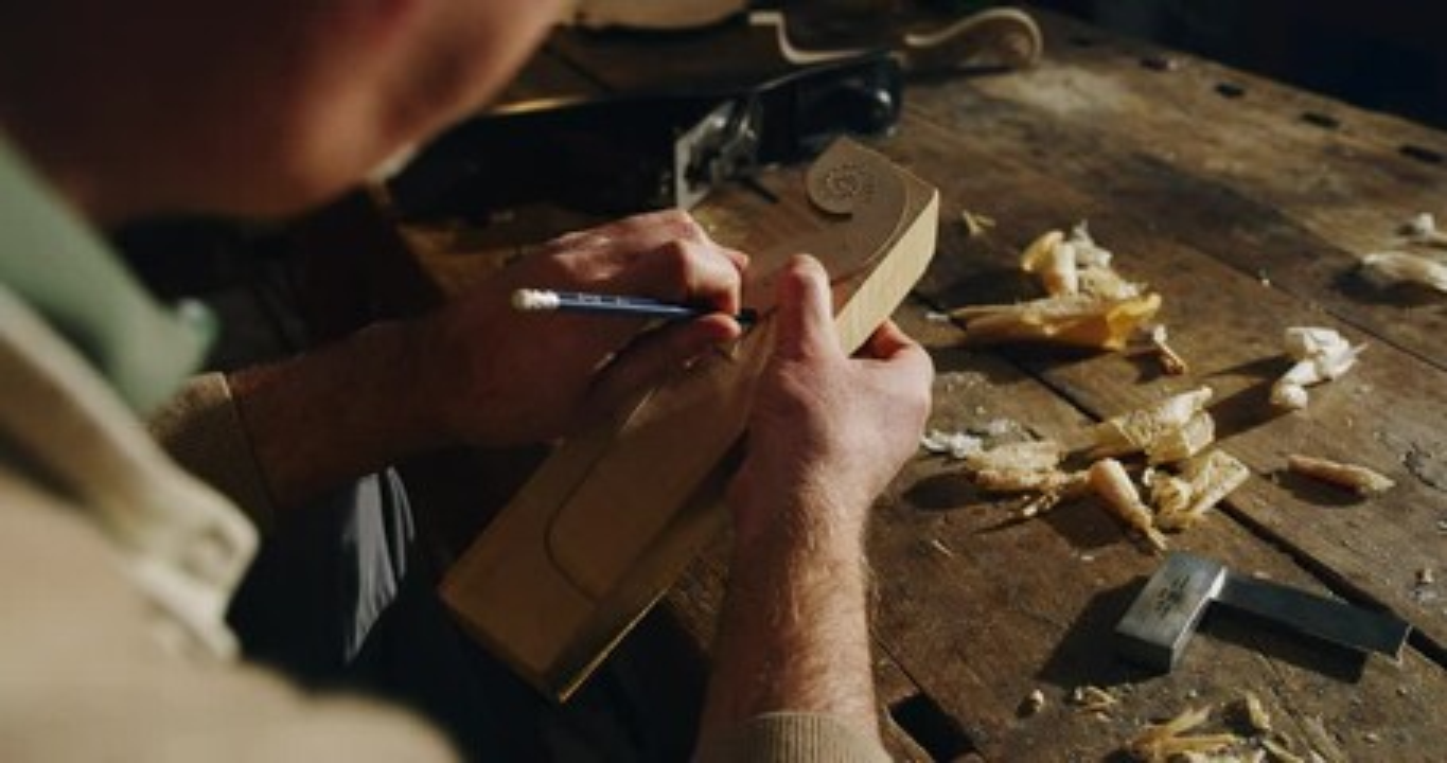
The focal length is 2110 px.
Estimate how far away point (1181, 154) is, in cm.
136.8
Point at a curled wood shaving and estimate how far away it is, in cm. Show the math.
Pixel: (1060, 319)
Endpoints: (952, 316), (1152, 316)
Size in pixels = 1152 - 952 = 200 px
Physical size ≈ 10.4 cm
Distance from the camera = focal length · physical size / size in pixels = 2110 · 10.4 / 200 = 109.7 cm
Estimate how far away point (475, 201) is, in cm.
127.0
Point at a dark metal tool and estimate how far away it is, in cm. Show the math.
Pixel: (1238, 592)
Endpoints: (1130, 608), (1410, 627)
Size in pixels = √((1410 - 1130)² + (627 - 608)²) = 281 px
Physical size ≈ 11.8 cm
Distance from the camera = focal length · physical size / size in pixels = 2110 · 11.8 / 281 = 88.6 cm
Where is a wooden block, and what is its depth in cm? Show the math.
Pixel: (678, 433)
Endpoints: (500, 656), (895, 166)
Size in pixels = √((895 - 500)² + (656 - 166)²) = 629 px
Physical size ≈ 28.4 cm
Distance from the camera = focal length · physical size / size in pixels = 2110 · 28.4 / 629 = 95.3 cm
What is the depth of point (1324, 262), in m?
1.191
